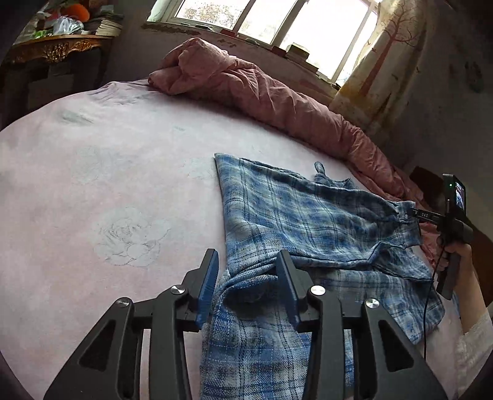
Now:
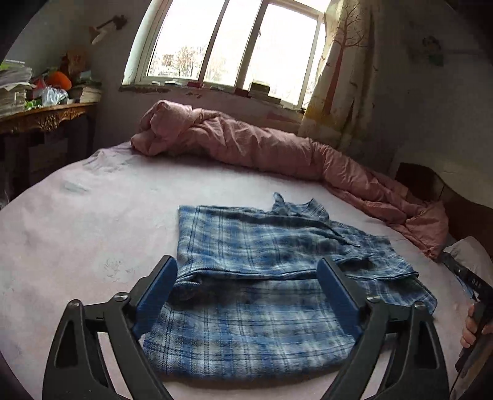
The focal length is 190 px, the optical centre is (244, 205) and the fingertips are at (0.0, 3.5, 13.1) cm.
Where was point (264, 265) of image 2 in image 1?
[326, 248]
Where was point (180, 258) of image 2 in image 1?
[237, 230]
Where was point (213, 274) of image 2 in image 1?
[298, 261]
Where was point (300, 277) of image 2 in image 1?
[360, 267]
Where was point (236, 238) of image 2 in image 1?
[290, 208]
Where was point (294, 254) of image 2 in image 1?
[348, 238]
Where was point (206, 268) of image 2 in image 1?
[291, 252]
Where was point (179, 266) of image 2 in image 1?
[236, 244]
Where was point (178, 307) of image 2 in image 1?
[247, 316]
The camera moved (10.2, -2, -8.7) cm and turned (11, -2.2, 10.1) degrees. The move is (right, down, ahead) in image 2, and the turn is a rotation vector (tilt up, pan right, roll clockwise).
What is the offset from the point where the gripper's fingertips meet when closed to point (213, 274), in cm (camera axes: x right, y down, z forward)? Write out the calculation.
Same point in image 1: (298, 261)
Lens distortion: small
Without the rotation = (298, 261) rotated by (-11, 2.2, -10.1) degrees = (324, 292)
Shift in x = 324 - 213 = 111 px
Pixels from centre = 324 - 244 = 80 px
Depth = (focal length * move right - pixels from centre * move ahead) / shift = (190 * 10.2 - 80 * (-8.7)) / 111 = (1938 - (-696)) / 111 = 2634 / 111 = 23.7 cm
Right of the camera ~ -4.1 cm
Down from the camera ~ 9.1 cm
Offset = (right, down, depth) - fingertips = (-4.1, 9.1, 23.7) - (0.0, 3.5, 13.1) = (-4.1, 5.6, 10.6) cm
Would the fingertips close on that exact spot? no
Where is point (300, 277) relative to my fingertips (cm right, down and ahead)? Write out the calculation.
Same point in image 1: (360, 267)
Lens distortion: too large to triangulate
Depth by eye ~ 29.1 cm
Right of the camera ~ 9.4 cm
Down from the camera ~ 12.0 cm
Offset = (right, down, depth) - fingertips = (9.4, 12.0, 29.1) - (0.0, 3.5, 13.1) = (9.4, 8.5, 16.0) cm
Would the fingertips close on that exact spot? no
